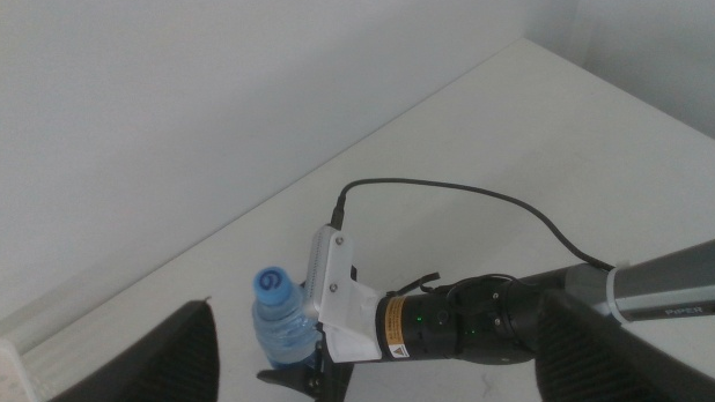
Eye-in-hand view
- From the camera's point of view, is pixel (705, 319) more than 0.8 m away?
- No.
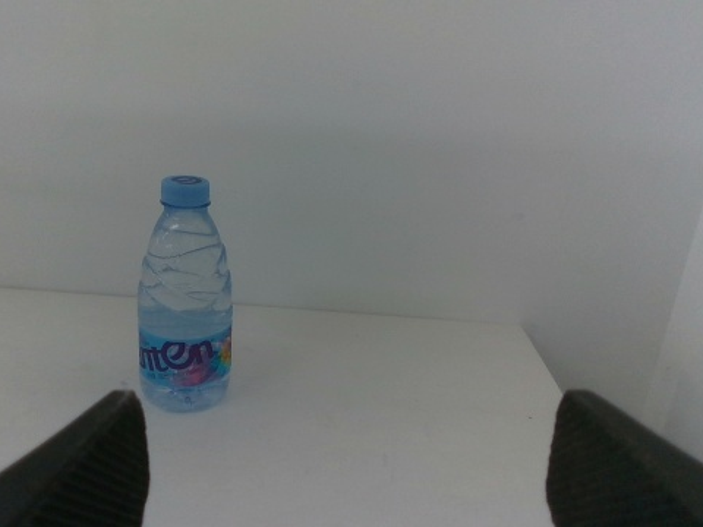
- From the camera's point of view, is pixel (492, 341) more than 0.3 m away?
- Yes.
